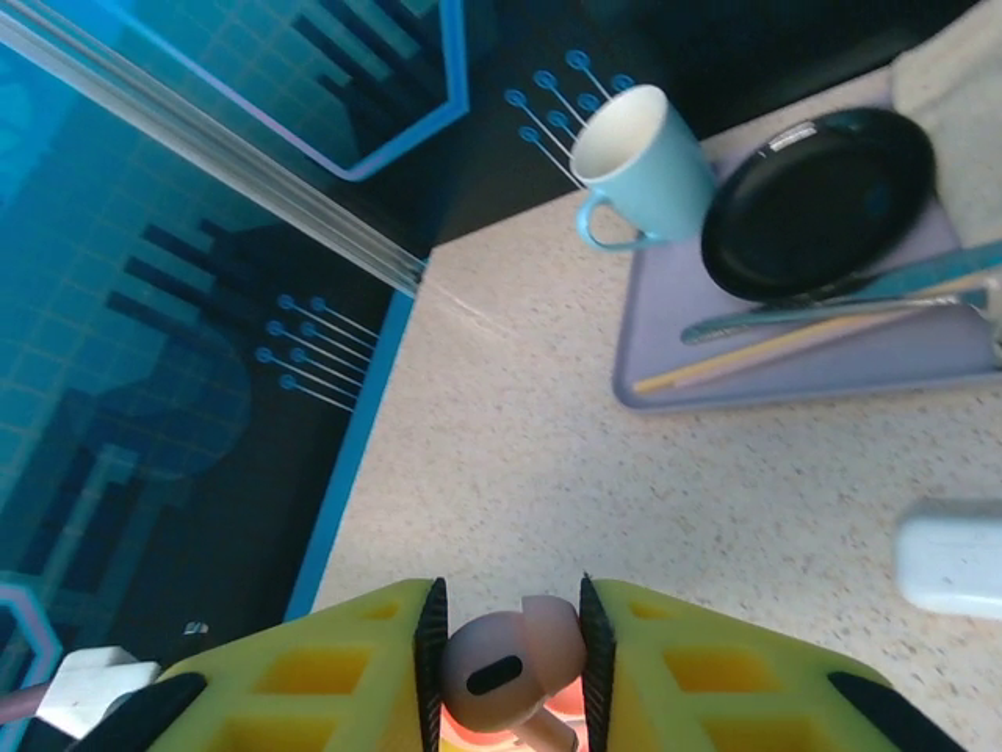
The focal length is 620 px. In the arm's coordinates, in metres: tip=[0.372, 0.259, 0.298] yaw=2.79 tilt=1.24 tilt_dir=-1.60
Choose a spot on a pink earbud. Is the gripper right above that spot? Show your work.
Pink earbud: at (509, 658)
Going straight down, the gripper lands at: (512, 610)
Gap right in the picture ~ 0.002 m
Gap up in the picture ~ -0.008 m
Picture right, in the arm's axes = (cos(yaw), sin(yaw)) = (cos(2.79), sin(2.79)) = (-0.939, 0.344)
Picture up, in the arm's axes = (-sin(yaw), cos(yaw)) = (-0.344, -0.939)
Move = gap right * picture right + gap up * picture up = 0.002 * (-0.939, 0.344) + (-0.008) * (-0.344, -0.939) = (0.001, 0.008) m
New position = tip + move = (0.372, 0.259) + (0.001, 0.008) = (0.373, 0.267) m
Distance to move = sqrt(0.001**2 + 0.008**2) = 0.008 m
Lined up (within 0.02 m)? 0.008 < 0.02, so yes
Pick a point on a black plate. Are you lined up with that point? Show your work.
Black plate: at (825, 196)
Going straight down, the gripper lands at: (512, 610)
Gap right in the picture ~ 0.050 m
Gap up in the picture ~ 0.320 m
Picture right, in the arm's axes = (cos(yaw), sin(yaw)) = (cos(2.79), sin(2.79)) = (-0.939, 0.344)
Picture up, in the arm's axes = (-sin(yaw), cos(yaw)) = (-0.344, -0.939)
Move = gap right * picture right + gap up * picture up = 0.050 * (-0.939, 0.344) + 0.320 * (-0.344, -0.939) = (-0.157, -0.283) m
New position = tip + move = (0.372, 0.259) + (-0.157, -0.283) = (0.215, -0.024) m
Distance to move = sqrt((-0.157)**2 + (-0.283)**2) = 0.324 m
Lined up (within 0.02 m)? 0.324 >= 0.02, so no
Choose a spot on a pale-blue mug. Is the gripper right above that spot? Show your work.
Pale-blue mug: at (637, 157)
Going straight down, the gripper lands at: (512, 610)
Gap right in the picture ~ -0.034 m, after correcting for the viewing angle (in raw pixels, the point is right of the landing spot)
Gap up in the picture ~ 0.350 m
Picture right, in the arm's axes = (cos(yaw), sin(yaw)) = (cos(2.79), sin(2.79)) = (-0.939, 0.344)
Picture up, in the arm's axes = (-sin(yaw), cos(yaw)) = (-0.344, -0.939)
Move = gap right * picture right + gap up * picture up = -0.034 * (-0.939, 0.344) + 0.350 * (-0.344, -0.939) = (-0.088, -0.340) m
New position = tip + move = (0.372, 0.259) + (-0.088, -0.340) = (0.284, -0.081) m
Distance to move = sqrt((-0.088)**2 + (-0.340)**2) = 0.351 m
Lined up (within 0.02 m)? 0.351 >= 0.02, so no
